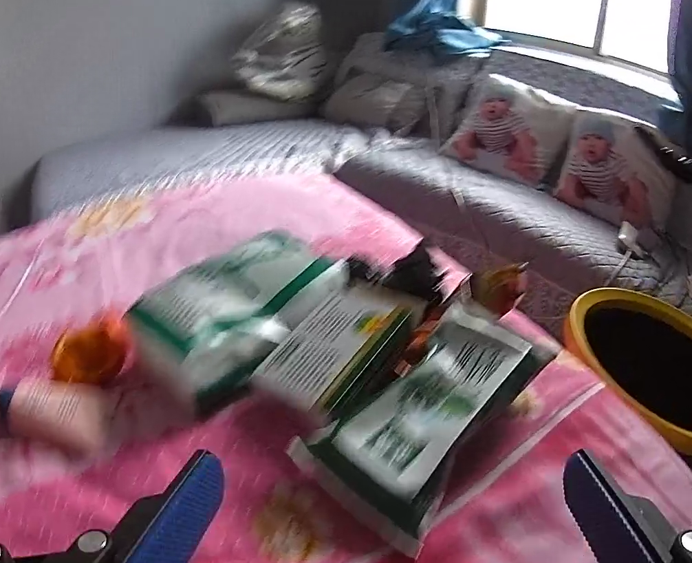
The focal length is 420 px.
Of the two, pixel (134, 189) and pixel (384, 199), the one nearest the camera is pixel (134, 189).
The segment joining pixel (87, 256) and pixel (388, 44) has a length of 1820 mm.
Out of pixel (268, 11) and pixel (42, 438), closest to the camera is pixel (42, 438).
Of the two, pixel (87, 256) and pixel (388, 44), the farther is pixel (388, 44).
